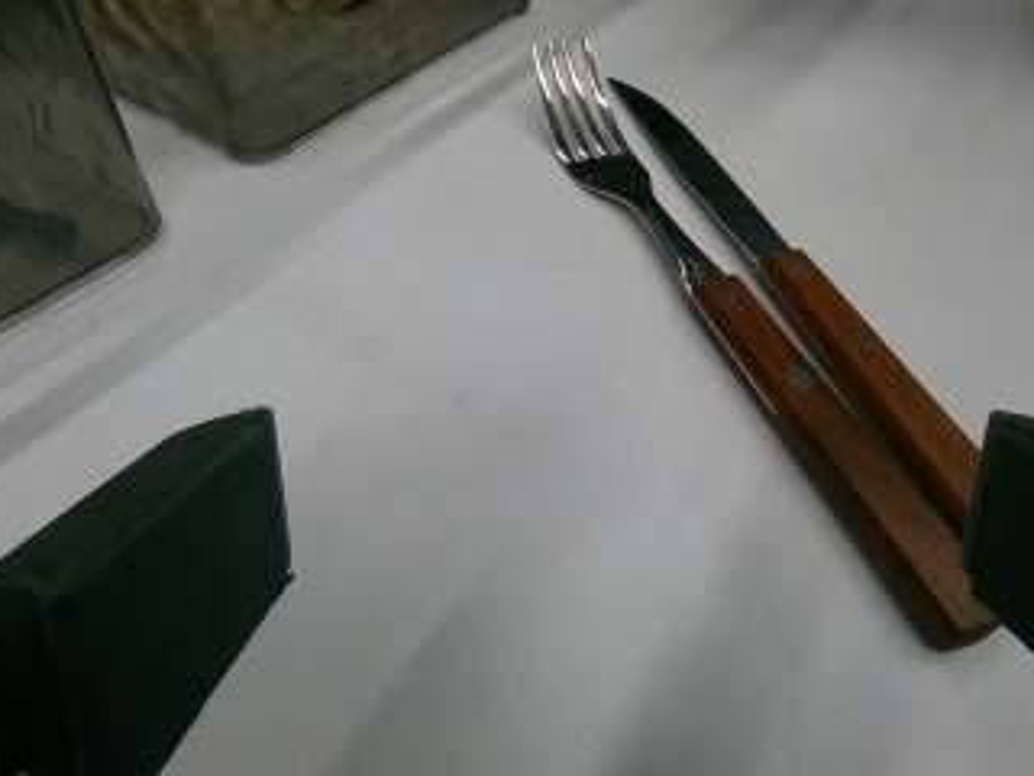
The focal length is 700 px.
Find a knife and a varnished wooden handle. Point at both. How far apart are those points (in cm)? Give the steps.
Knife: at (941, 454), depth: about 14.6 cm
Varnished wooden handle: at (912, 548), depth: about 13.1 cm
Offset in the image plane: about 2.1 cm
Depth offset = 14.6 - 13.1 = 1.5 cm
Distance = sqrt(offset in the image plane^2 + depth offset^2) = sqrt(2.1^2 + 1.5^2) = 2.6 cm
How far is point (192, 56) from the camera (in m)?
0.18
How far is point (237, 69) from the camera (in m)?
0.18
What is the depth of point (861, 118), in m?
0.26
